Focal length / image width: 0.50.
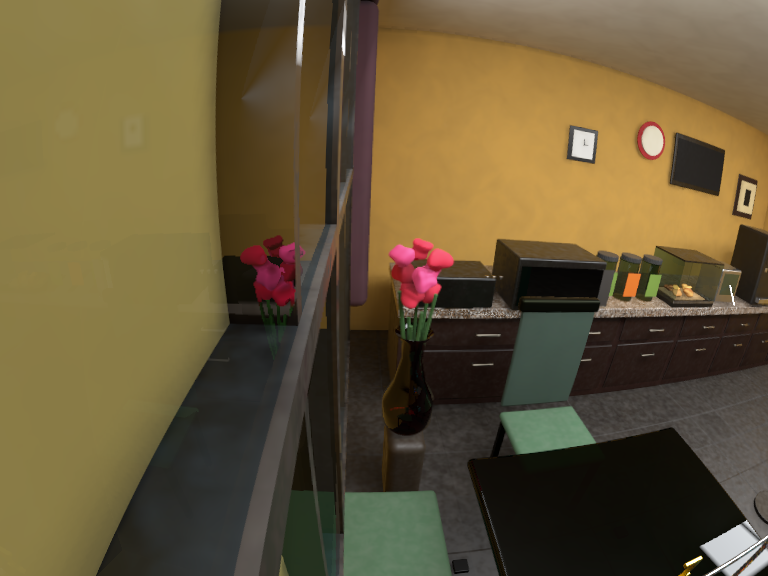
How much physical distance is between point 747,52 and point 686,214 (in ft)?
9.077

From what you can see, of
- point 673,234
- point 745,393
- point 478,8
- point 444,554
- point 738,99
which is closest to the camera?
point 444,554

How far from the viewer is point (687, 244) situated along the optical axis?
155.37 inches

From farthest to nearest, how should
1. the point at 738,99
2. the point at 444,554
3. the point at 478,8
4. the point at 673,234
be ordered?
the point at 673,234 > the point at 738,99 > the point at 478,8 > the point at 444,554

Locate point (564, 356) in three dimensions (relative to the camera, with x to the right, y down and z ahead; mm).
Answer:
(1066, 405, 2094)

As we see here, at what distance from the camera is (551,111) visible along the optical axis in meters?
3.324

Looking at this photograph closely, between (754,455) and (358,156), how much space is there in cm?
400.0

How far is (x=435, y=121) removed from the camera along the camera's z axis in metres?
3.340

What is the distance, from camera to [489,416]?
285.0 centimetres

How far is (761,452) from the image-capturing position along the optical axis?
203.2 cm

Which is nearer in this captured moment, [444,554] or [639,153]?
[444,554]

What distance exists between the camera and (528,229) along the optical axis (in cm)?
378.4

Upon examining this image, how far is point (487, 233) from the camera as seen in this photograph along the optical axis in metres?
3.780

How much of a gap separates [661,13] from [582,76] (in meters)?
1.754

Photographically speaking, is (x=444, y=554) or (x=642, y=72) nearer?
(x=444, y=554)

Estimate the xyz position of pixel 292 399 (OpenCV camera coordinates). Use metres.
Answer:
(-0.056, 0.068, 0.225)

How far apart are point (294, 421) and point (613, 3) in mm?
2738

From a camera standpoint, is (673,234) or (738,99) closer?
(738,99)

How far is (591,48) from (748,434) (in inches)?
151.73

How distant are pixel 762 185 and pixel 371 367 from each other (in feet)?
20.306

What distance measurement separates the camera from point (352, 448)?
98.39 inches

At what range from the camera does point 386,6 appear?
239.1 centimetres

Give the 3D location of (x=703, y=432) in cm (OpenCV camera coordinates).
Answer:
(281.9, 127.5, 242.7)
